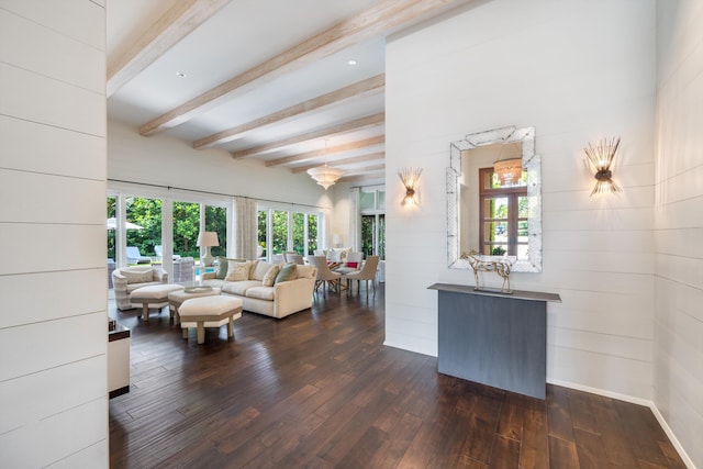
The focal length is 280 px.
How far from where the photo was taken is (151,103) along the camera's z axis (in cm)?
465

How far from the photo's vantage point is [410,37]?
3.25 metres

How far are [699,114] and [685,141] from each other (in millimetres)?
201

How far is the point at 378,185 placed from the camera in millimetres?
9422

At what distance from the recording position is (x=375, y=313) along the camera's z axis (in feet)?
16.0

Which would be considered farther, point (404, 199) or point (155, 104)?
point (155, 104)

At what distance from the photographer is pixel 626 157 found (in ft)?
7.54

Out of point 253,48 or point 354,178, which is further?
point 354,178

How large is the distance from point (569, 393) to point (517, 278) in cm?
102

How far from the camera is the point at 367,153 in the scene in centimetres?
727

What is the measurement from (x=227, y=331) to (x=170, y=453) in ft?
6.84

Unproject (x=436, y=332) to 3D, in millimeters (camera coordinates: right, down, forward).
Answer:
(939, 1078, 3119)

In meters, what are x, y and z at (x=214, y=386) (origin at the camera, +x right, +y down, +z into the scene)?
(-1.21, 1.35, 2.51)

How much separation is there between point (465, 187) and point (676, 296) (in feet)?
5.67

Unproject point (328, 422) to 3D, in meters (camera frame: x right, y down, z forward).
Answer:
(-0.16, 1.36, 2.04)

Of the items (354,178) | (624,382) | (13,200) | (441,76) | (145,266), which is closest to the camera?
(13,200)

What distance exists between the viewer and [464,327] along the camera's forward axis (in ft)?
8.89

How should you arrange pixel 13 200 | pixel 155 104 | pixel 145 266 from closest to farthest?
pixel 13 200 → pixel 155 104 → pixel 145 266

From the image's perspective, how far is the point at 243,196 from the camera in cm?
762

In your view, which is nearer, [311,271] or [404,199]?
[404,199]

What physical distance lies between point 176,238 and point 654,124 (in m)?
7.68

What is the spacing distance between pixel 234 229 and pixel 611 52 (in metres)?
7.38

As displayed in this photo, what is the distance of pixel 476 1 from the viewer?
9.37 ft
